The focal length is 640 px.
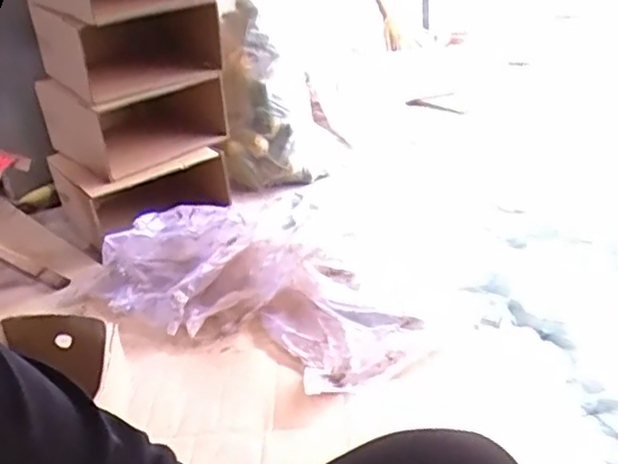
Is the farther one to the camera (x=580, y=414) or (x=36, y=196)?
(x=36, y=196)

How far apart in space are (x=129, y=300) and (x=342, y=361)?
1.623 feet

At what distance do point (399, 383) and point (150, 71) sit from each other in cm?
101.7

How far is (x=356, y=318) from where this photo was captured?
1.211 m

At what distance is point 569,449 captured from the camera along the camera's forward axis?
35.96 inches

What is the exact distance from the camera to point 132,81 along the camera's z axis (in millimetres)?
1587

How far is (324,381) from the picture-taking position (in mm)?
1096

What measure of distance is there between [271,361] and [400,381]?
9.53 inches

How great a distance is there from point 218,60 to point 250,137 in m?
0.266

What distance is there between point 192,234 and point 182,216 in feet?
0.366

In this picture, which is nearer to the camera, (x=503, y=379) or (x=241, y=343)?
(x=503, y=379)

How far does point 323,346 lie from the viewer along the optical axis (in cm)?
116.9

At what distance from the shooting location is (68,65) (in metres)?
1.603

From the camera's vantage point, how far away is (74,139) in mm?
1704

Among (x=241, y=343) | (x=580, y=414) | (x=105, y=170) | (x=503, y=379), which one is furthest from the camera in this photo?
(x=105, y=170)

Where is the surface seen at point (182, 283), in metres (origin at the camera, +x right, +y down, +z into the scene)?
(-0.248, 0.101, 1.265)

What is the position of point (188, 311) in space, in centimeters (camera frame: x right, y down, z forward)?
(-24.0, 16.0, 129.3)

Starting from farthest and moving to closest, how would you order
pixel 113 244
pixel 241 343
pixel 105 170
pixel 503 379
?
pixel 105 170, pixel 113 244, pixel 241 343, pixel 503 379

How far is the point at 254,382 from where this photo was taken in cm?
112.2

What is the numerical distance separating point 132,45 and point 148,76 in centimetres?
8.2

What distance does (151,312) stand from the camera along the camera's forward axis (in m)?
1.316

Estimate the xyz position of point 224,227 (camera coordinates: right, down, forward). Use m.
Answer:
(-0.181, -0.010, 1.392)
